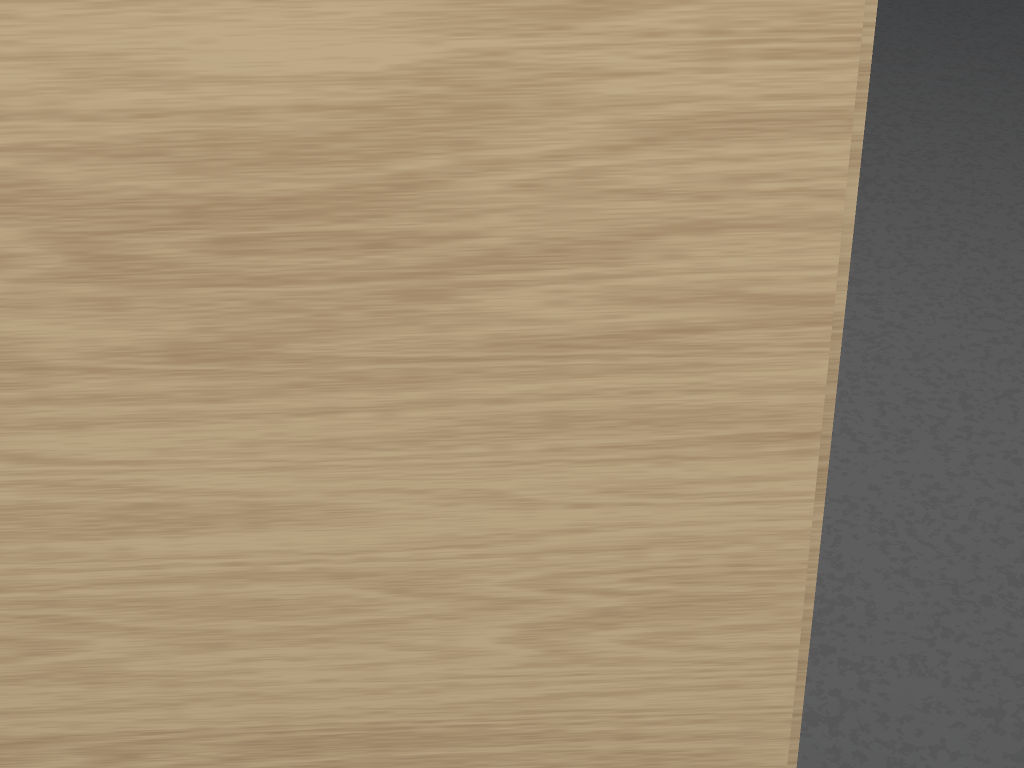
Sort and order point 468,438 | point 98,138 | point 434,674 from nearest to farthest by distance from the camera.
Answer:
point 98,138
point 468,438
point 434,674

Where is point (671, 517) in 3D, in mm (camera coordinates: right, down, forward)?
(70, 59, 740)

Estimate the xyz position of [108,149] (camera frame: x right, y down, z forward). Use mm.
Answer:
(-153, -89, 640)

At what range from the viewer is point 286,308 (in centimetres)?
67.8

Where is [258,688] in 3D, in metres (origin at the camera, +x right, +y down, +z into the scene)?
(-0.117, 0.141, 0.780)

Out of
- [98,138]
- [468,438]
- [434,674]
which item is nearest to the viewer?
[98,138]

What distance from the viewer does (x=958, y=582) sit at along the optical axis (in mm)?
1278

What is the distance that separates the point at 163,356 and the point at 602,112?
204 mm

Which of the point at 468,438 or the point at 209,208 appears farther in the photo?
the point at 468,438

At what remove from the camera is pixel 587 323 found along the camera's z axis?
2.257 feet

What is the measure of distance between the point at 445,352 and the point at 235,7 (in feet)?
0.539

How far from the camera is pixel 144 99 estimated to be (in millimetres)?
630

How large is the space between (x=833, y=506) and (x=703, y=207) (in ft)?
2.440

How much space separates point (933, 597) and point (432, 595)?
0.619 m

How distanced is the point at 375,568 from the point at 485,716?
10.1 cm

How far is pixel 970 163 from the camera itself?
1944mm

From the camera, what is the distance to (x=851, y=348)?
1582mm

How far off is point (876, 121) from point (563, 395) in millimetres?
1451

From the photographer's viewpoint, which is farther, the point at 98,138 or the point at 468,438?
the point at 468,438

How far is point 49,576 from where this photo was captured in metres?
0.742

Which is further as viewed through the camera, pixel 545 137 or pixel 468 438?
pixel 468 438

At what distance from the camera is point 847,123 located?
0.648 meters

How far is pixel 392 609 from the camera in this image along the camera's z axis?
760mm
